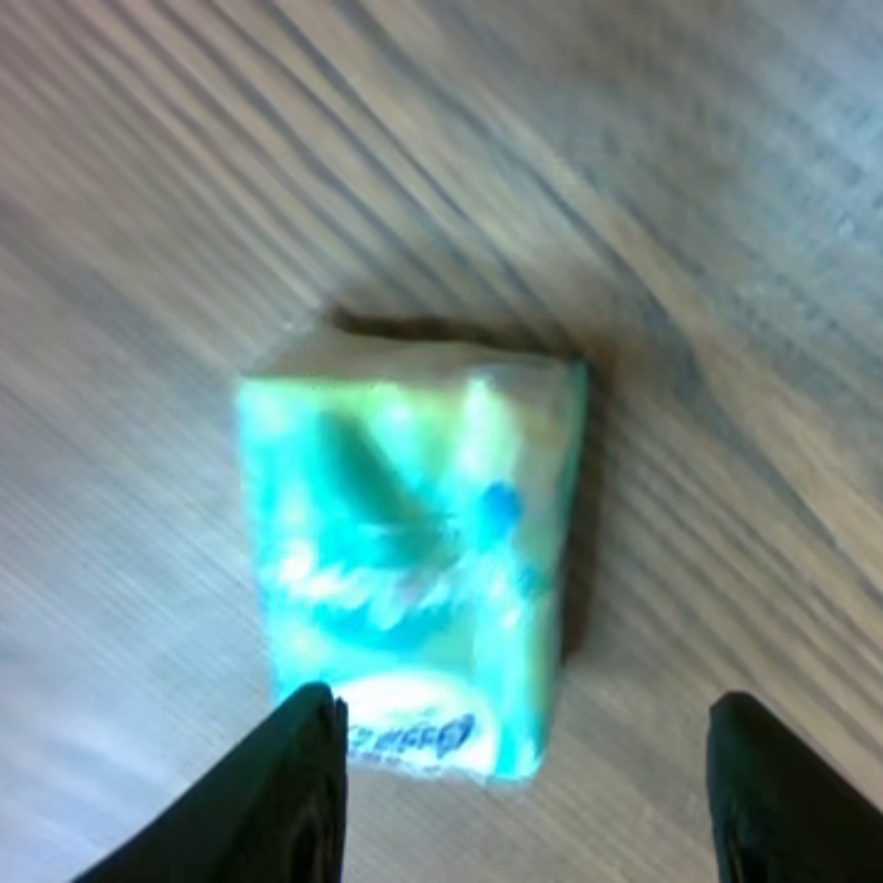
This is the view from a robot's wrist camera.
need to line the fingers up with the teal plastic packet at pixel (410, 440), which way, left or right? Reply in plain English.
From the hand's current position, the teal plastic packet is to the left.
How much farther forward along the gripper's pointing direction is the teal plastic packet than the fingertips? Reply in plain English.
For the fingertips to be even with the teal plastic packet, the arm must advance 1.3 inches.
